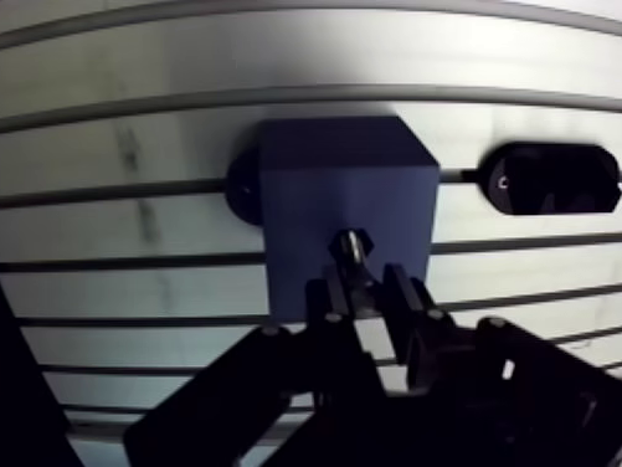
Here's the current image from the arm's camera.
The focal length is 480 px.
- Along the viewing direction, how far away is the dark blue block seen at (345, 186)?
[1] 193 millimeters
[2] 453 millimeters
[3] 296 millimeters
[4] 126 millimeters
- 1
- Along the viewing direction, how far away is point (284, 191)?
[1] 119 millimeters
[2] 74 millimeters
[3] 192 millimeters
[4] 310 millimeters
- 3
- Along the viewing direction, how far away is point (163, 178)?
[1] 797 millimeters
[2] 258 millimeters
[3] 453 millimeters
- 2
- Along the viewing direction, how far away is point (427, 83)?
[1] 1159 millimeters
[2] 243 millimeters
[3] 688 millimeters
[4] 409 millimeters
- 2
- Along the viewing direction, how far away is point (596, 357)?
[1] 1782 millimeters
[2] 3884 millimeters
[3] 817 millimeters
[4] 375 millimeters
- 4
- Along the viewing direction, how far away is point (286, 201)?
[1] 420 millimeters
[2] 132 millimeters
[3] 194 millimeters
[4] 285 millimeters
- 3
